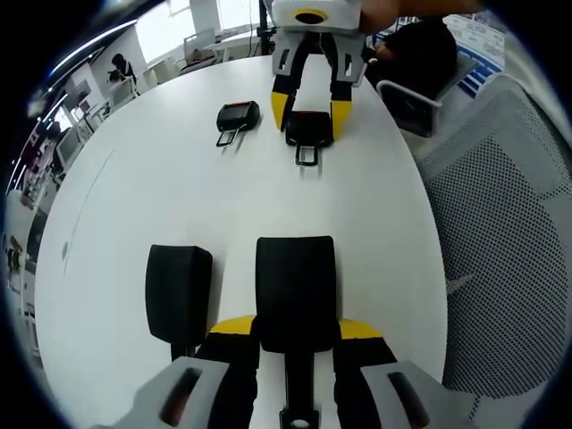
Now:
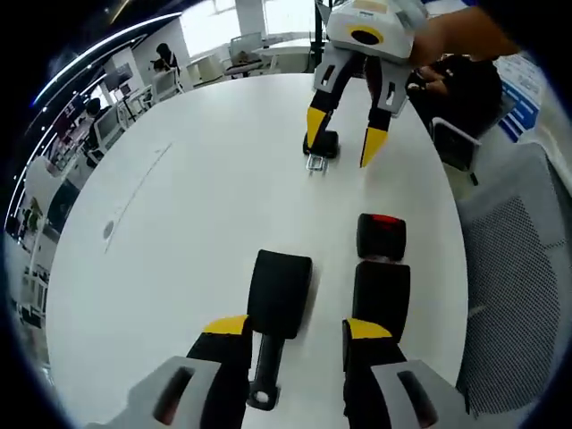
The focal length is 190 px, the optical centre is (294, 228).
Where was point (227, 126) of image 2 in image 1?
[155, 125]
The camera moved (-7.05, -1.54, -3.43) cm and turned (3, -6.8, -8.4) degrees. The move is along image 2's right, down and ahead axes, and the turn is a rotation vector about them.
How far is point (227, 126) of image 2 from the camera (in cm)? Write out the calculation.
Same point in image 1: (155, 125)
Lens distortion: too large to triangulate
Depth ≈ 32.9 cm
